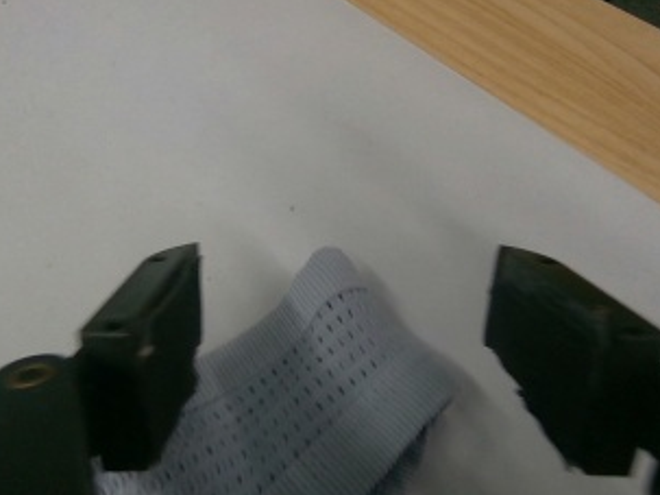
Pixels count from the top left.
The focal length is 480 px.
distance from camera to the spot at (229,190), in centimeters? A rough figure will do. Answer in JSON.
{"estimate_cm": 16}
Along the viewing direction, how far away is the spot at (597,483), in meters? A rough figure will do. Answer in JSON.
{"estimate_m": 0.11}
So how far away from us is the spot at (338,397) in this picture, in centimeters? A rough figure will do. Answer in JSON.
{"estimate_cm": 8}
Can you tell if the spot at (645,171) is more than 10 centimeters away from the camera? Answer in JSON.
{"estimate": true}
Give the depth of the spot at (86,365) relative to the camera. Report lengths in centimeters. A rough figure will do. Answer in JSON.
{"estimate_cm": 6}
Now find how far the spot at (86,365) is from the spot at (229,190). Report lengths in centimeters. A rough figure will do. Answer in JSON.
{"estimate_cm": 10}
